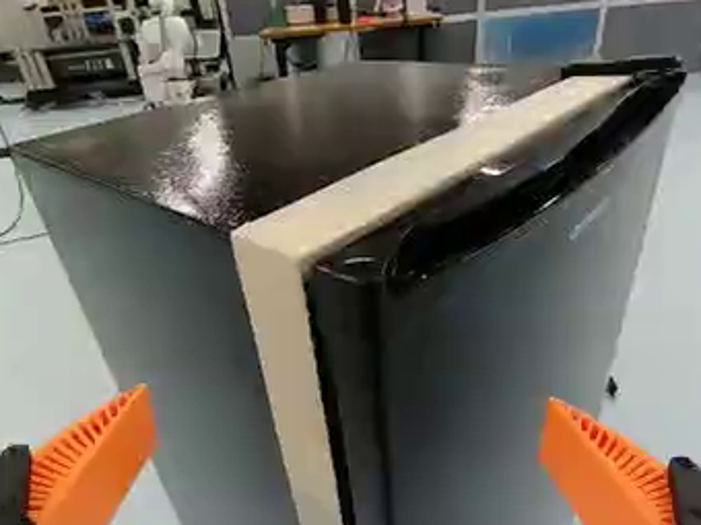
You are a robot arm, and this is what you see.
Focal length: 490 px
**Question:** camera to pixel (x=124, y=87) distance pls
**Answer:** 5768 mm

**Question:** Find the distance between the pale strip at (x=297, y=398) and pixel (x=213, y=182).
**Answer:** 143 mm

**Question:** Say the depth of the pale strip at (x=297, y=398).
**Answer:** 269 mm

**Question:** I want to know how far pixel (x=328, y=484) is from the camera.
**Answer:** 290 mm

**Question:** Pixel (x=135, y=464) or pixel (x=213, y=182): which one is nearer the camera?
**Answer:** pixel (x=135, y=464)

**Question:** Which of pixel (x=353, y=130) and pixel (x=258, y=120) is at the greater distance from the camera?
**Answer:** pixel (x=258, y=120)

